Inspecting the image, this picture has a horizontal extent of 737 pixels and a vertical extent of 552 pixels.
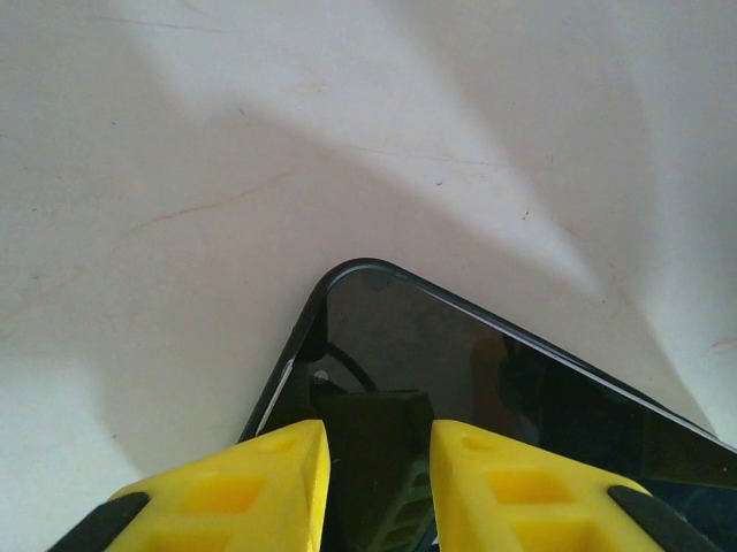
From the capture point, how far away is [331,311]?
4.32 inches

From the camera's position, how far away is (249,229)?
0.108 meters

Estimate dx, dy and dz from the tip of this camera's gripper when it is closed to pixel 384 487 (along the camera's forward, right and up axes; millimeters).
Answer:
(8, 2, -13)

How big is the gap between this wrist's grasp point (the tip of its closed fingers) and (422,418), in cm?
1.9

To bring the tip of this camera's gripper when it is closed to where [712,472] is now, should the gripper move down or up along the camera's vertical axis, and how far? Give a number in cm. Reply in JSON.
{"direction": "down", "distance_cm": 2.5}

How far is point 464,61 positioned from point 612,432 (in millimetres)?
116

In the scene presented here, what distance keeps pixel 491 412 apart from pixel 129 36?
0.422 ft

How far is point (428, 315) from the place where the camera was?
0.382 feet

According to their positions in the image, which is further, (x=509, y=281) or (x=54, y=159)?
(x=509, y=281)

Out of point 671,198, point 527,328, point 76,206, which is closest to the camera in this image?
point 76,206

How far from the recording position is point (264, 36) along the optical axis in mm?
116

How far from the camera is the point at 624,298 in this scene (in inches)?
5.43

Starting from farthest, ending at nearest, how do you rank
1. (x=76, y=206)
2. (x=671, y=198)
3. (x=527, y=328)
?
(x=671, y=198), (x=527, y=328), (x=76, y=206)

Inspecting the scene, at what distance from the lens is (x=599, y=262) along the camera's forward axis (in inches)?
5.39

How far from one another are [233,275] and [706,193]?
158 millimetres

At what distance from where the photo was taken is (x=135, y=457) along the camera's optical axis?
0.310 feet

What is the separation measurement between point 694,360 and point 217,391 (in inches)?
5.67

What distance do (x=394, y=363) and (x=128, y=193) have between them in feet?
0.241

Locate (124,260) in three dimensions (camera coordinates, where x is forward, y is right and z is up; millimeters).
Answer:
(99, -54, 3)

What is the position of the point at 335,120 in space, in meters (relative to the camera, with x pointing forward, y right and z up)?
(0.118, -0.009, 0.041)

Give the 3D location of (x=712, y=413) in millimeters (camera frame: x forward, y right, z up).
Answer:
(142, 109, -44)

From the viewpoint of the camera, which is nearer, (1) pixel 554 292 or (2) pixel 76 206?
(2) pixel 76 206

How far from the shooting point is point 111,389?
9.5cm

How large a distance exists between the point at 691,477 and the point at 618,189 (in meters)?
0.090

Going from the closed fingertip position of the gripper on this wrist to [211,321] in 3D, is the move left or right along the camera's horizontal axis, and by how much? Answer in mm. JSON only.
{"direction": "left", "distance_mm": 37}

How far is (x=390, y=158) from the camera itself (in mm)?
121
